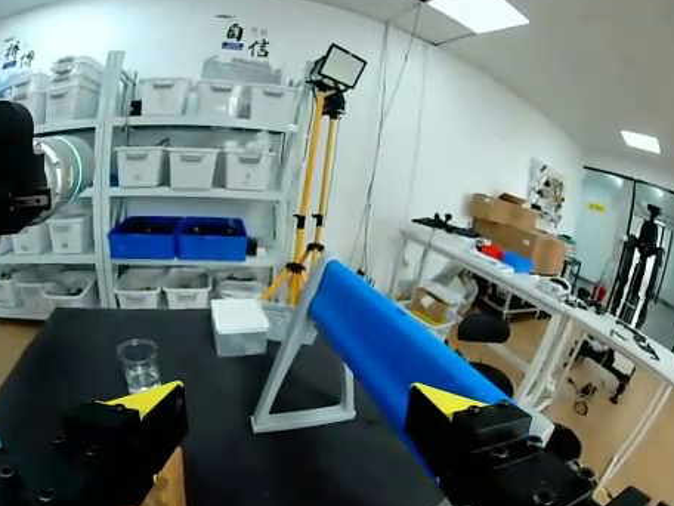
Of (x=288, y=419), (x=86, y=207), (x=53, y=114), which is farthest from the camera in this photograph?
(x=86, y=207)

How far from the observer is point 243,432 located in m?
0.384

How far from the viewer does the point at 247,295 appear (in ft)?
6.614

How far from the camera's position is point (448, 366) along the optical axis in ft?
0.588

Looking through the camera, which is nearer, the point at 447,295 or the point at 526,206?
the point at 447,295

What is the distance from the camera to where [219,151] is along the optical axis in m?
1.554

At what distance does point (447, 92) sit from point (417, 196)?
115.3 centimetres

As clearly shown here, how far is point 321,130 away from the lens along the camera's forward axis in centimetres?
231.3

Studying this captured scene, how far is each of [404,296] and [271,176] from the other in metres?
1.751

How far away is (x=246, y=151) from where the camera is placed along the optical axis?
5.305ft

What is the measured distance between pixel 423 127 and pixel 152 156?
232.8 cm

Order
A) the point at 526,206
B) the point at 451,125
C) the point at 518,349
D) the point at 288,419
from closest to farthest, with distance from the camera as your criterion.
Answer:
the point at 288,419, the point at 518,349, the point at 451,125, the point at 526,206

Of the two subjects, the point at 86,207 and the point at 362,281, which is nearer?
the point at 362,281

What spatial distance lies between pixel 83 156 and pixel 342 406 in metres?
0.530

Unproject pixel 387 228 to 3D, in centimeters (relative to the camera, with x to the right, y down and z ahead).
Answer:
(47.4, -22.9, 287.1)

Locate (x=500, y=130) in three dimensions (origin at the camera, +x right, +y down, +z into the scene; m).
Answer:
(1.956, -1.454, 3.132)

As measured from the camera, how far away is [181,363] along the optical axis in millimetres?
503

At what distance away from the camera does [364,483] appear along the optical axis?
32.9 centimetres

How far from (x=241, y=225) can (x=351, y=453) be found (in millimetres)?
1902

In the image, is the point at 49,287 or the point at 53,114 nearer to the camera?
the point at 53,114

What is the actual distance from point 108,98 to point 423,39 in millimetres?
2738

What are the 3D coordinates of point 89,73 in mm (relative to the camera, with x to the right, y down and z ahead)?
(-1438, -1158, 1208)

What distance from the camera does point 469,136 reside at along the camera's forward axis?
2977mm
